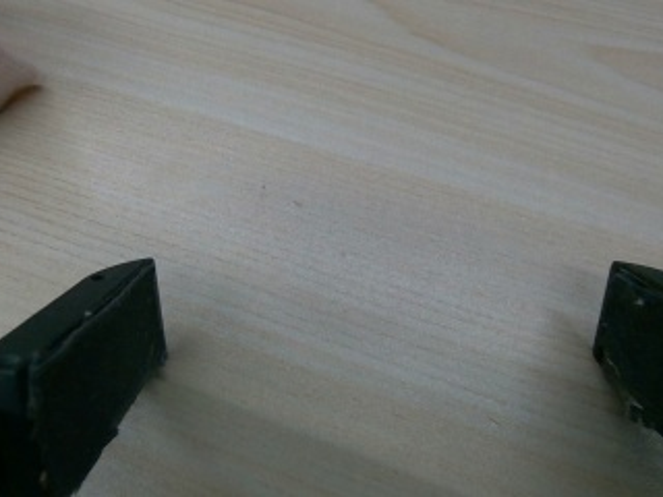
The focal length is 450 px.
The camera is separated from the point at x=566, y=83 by 0.14 meters.
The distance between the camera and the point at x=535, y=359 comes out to 0.10 meters.
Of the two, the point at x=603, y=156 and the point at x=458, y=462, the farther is the point at x=603, y=156.
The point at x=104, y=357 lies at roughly 0.07 meters from the camera.
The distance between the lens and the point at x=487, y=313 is 0.11 meters.
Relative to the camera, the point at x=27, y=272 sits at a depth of 0.11 meters.
